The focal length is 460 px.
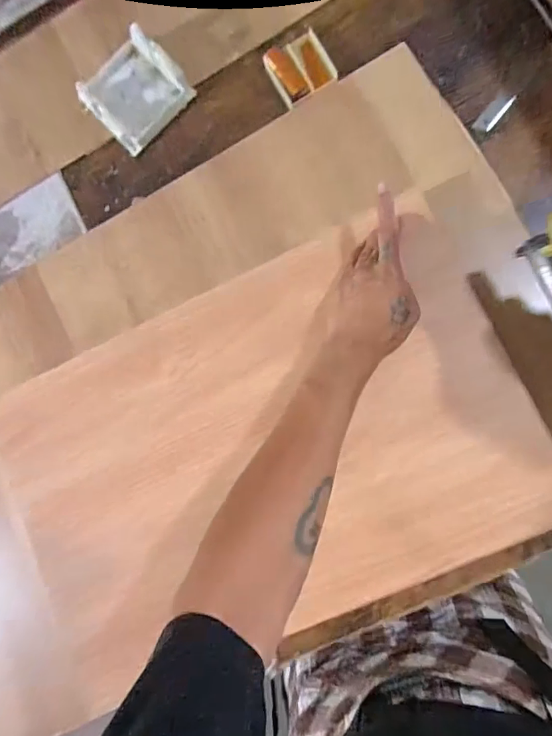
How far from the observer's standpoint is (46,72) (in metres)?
0.603

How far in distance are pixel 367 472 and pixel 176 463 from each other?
22.1cm

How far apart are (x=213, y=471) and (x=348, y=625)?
8.96 inches

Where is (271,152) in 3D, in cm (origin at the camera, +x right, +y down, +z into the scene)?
(-0.5, -26.7, 57.1)

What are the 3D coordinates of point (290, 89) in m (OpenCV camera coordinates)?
(0.018, -0.335, 0.555)

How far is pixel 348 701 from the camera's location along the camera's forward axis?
0.464 meters

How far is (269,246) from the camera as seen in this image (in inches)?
22.72

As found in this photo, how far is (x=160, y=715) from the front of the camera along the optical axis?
0.793 ft

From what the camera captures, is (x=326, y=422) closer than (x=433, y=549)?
Yes

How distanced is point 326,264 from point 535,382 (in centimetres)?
26.5

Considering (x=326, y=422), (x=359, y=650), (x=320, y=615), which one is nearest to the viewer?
(x=326, y=422)

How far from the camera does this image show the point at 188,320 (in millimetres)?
542

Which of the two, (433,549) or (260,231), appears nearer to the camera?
(433,549)

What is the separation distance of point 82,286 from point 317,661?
1.828ft

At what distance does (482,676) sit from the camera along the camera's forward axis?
1.449ft

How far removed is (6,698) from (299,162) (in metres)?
0.773

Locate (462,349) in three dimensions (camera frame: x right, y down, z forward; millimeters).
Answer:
(195, -19, 481)

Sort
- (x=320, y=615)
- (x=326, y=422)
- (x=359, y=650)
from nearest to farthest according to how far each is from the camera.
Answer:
(x=326, y=422), (x=320, y=615), (x=359, y=650)

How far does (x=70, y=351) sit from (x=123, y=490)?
188 millimetres

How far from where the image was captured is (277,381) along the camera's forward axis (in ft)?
1.749

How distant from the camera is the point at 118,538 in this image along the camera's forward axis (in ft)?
1.767

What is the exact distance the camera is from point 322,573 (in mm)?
491

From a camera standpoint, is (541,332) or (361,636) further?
(361,636)
